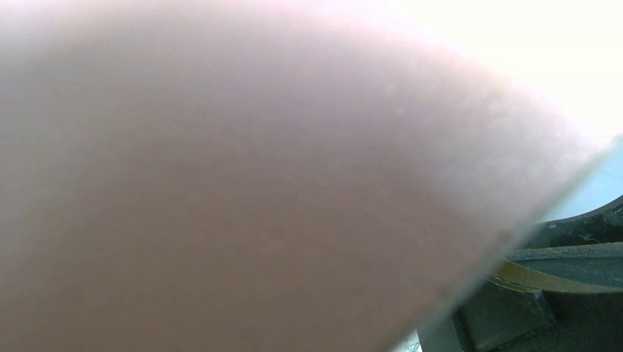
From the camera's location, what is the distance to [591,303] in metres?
0.048
